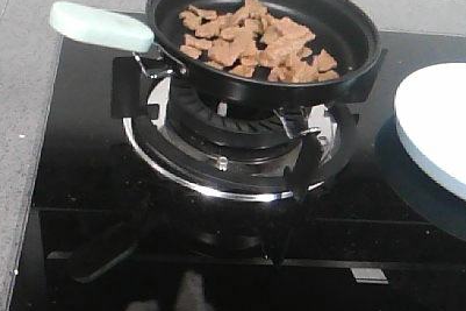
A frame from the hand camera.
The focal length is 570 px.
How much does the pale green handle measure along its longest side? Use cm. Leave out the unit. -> 6.1
